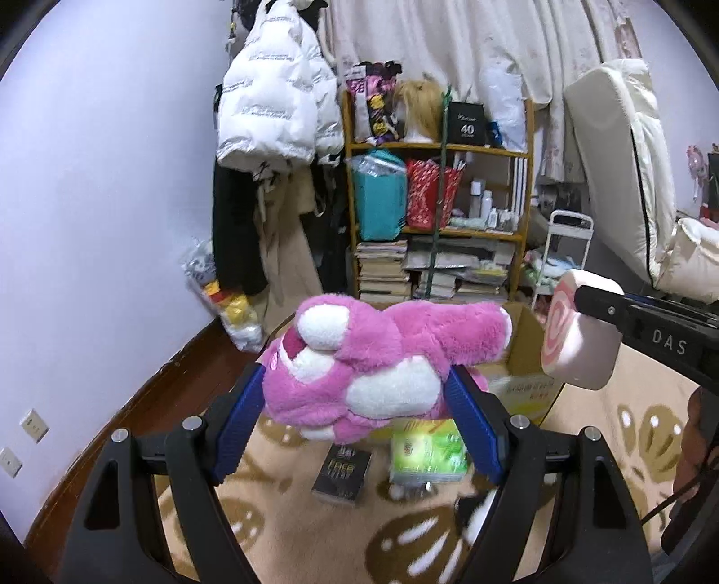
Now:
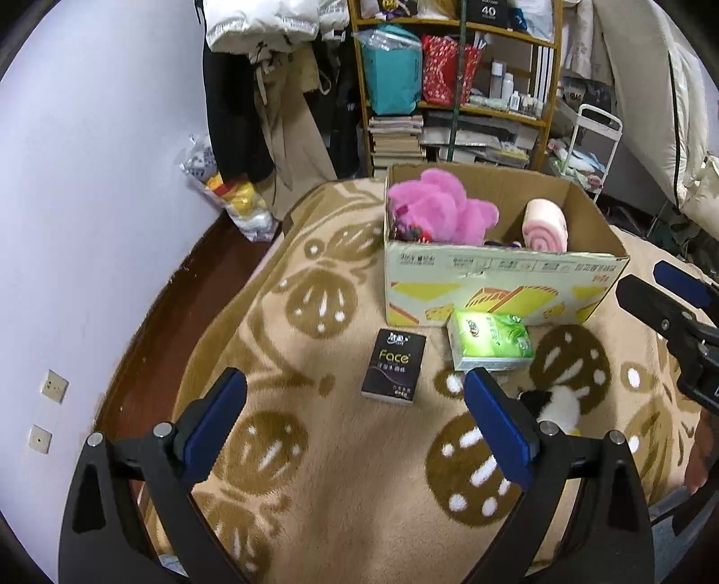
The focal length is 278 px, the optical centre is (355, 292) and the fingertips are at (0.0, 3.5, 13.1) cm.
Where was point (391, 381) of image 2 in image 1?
[336, 485]
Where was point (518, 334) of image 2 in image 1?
[452, 452]
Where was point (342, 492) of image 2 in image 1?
[289, 569]
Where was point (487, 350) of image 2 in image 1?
[419, 467]
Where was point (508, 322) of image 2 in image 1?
[445, 442]
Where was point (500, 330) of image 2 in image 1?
[434, 450]
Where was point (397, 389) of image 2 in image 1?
[341, 492]
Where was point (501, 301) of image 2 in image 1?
[442, 422]
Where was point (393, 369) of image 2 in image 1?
[340, 476]
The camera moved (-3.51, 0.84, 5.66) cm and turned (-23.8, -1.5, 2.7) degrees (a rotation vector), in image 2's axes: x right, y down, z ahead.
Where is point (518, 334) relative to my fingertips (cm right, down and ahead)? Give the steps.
Same point in image 1: (452, 452)
Lens distortion: too large to triangulate
Estimated depth ≈ 21.5 cm
Right of the camera ≈ 14.6 cm
Down from the camera ≈ 3.7 cm
Offset = (right, down, depth) - fingertips = (14.6, 3.7, 21.5) - (0.0, 3.5, 13.1) = (14.6, 0.2, 8.4) cm
Between the fingers? no
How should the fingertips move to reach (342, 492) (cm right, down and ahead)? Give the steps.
Same point in image 1: (289, 569)
Lens distortion: too large to triangulate
Estimated depth ≈ 19.0 cm
Right of the camera ≈ -1.1 cm
Down from the camera ≈ 16.9 cm
Offset = (right, down, depth) - fingertips = (-1.1, 16.9, 19.0) - (0.0, 3.5, 13.1) = (-1.1, 13.4, 5.9) cm
Between the fingers? no
